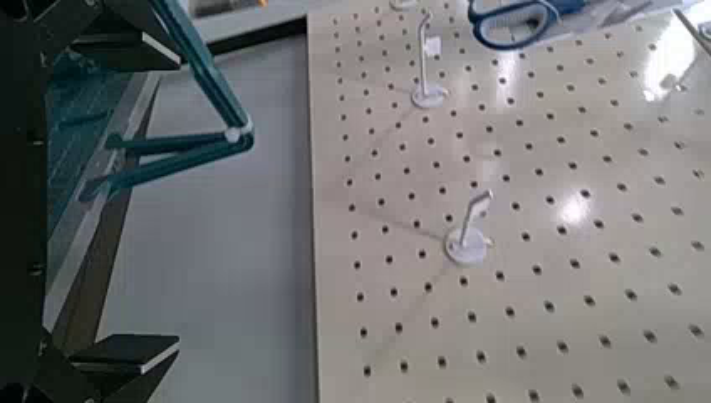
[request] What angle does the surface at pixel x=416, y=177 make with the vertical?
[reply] 90 deg
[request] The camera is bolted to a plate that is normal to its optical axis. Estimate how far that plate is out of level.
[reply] 31 deg
